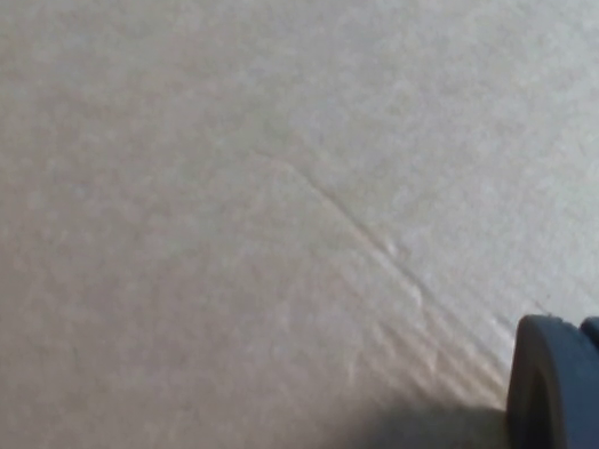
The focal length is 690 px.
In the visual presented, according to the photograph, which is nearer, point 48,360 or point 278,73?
point 48,360

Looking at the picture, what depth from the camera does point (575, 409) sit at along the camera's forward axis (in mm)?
86

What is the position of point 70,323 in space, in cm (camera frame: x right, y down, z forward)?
(-3.8, 1.7, 11.5)

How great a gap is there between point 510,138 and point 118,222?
84 mm

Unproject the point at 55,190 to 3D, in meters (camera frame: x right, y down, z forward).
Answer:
(-0.044, -0.006, 0.127)

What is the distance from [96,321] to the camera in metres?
0.116

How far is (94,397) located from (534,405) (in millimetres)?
68

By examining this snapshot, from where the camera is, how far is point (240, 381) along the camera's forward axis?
0.380 ft

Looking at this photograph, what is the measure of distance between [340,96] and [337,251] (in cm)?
3.7

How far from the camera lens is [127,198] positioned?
0.129m

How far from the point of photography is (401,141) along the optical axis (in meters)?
0.144

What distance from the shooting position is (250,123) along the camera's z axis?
0.463 feet

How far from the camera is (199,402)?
0.113 metres

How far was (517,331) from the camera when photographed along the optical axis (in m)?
0.115

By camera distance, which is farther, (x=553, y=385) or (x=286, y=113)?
(x=286, y=113)

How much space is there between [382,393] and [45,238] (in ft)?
0.211

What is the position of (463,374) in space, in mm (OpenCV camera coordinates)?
(28, 26, 120)

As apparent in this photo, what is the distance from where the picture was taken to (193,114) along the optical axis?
0.140 metres

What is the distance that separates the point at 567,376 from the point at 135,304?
0.228 ft

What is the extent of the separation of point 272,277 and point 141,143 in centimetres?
3.7
